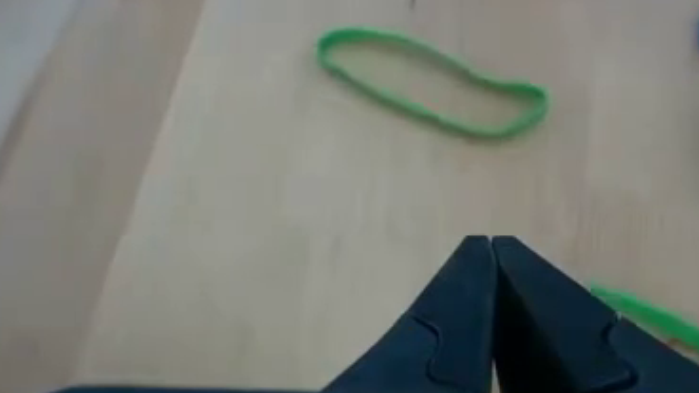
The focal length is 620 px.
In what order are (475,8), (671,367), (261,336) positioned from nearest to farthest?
(671,367) → (261,336) → (475,8)

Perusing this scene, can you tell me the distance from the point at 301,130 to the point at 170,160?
0.142ft

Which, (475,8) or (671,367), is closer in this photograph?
(671,367)

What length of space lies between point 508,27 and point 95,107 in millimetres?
142

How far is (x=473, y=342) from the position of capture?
0.067 m

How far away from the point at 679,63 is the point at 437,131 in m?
0.085

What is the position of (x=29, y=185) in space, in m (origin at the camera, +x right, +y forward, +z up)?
(-0.103, 0.209, 0.004)

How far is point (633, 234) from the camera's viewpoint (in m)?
0.179

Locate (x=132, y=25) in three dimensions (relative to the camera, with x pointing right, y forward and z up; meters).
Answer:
(-0.076, 0.223, 0.061)

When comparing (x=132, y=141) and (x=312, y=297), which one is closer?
(x=312, y=297)

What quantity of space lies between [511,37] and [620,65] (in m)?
0.037

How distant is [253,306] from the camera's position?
0.617 ft

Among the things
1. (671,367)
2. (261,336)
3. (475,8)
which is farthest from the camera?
(475,8)

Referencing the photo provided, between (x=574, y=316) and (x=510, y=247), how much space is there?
0.028 m

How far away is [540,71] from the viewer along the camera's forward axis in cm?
19.8

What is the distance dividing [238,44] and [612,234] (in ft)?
0.456

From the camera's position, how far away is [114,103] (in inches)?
8.44

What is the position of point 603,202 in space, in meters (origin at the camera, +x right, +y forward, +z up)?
(0.078, 0.183, -0.002)

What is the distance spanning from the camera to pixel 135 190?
0.204 metres

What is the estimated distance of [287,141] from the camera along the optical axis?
202 mm

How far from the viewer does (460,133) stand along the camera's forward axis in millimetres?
195

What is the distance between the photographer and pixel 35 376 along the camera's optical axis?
19.0 centimetres

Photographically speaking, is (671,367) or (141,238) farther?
(141,238)
